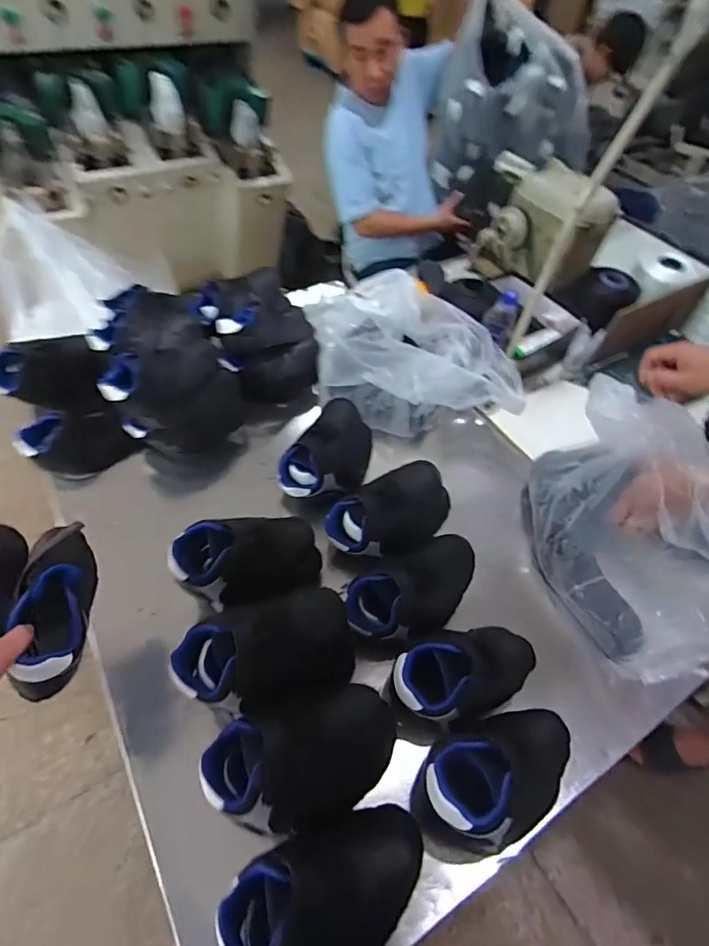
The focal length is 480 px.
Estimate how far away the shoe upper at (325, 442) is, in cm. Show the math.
Endpoints: (335, 398), (335, 492)
Actual size ≈ 16.9 cm
Apparent size = 492 - 398 = 94 px
Distance from the camera = focal length × actual size / apparent size = 480 × 16.9 / 94 = 86.3 cm
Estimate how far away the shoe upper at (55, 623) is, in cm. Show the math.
Endpoints: (48, 529), (48, 699)
Actual size ≈ 17.7 cm
Apparent size = 699 - 529 = 170 px
Distance from the camera = focal length × actual size / apparent size = 480 × 17.7 / 170 = 50.0 cm
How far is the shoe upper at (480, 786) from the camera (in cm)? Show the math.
Endpoints: (411, 788), (560, 788)
Actual size ≈ 17.5 cm
Apparent size = 560 - 411 = 149 px
Distance from the camera = focal length × actual size / apparent size = 480 × 17.5 / 149 = 56.4 cm
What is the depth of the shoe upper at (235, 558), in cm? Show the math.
Endpoints: (171, 571), (315, 536)
Actual size ≈ 20.3 cm
Apparent size = √((315 - 171)² + (571 - 536)²) = 148 px
Distance from the camera = focal length × actual size / apparent size = 480 × 20.3 / 148 = 65.8 cm
